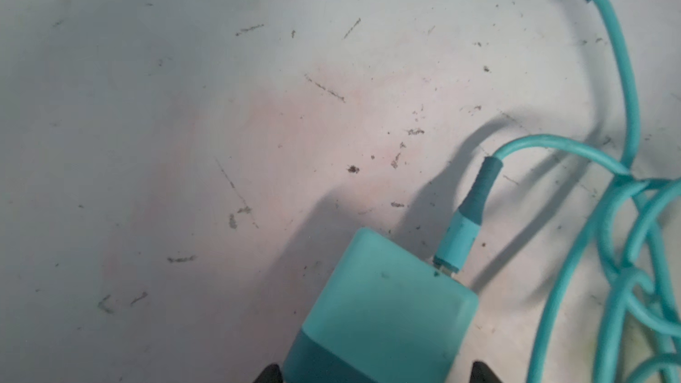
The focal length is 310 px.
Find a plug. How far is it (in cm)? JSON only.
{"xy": [376, 327], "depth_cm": 8.5}
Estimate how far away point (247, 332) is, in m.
0.109
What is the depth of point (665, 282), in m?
0.100
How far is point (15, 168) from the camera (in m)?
0.117
